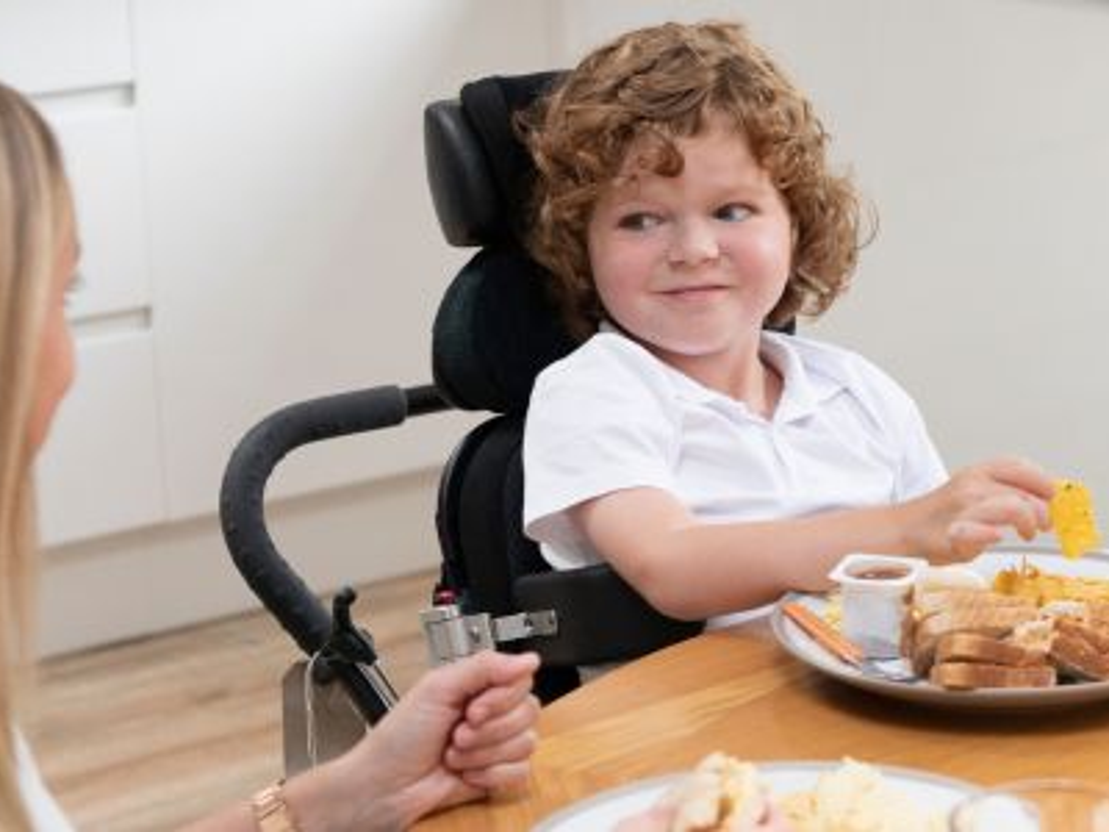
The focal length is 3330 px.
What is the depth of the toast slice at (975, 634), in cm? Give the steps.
Edge pixels: (909, 631), (1035, 617)
True size ~ 6.7 cm
Size in the image = sqrt((1035 - 909)**2 + (631 - 617)**2) = 127 px
Distance = focal length * true size / size in the image = 3330 * 6.7 / 127 = 175.7 cm
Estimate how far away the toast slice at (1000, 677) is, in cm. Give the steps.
Edge pixels: (929, 675), (1057, 679)
True size ~ 6.7 cm
Size in the image = sqrt((1057 - 929)**2 + (679 - 675)**2) = 128 px
Distance = focal length * true size / size in the image = 3330 * 6.7 / 128 = 174.3 cm
